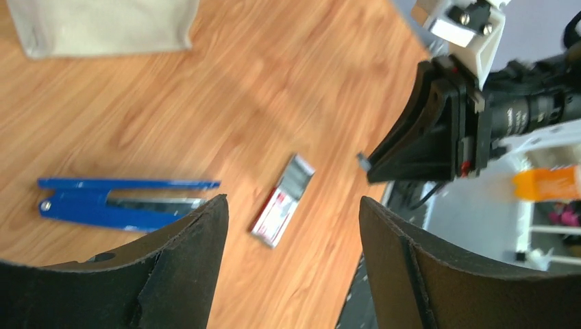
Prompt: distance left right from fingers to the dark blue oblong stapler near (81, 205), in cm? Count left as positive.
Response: +18.0

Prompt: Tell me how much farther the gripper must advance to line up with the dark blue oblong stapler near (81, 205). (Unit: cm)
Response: 5.0

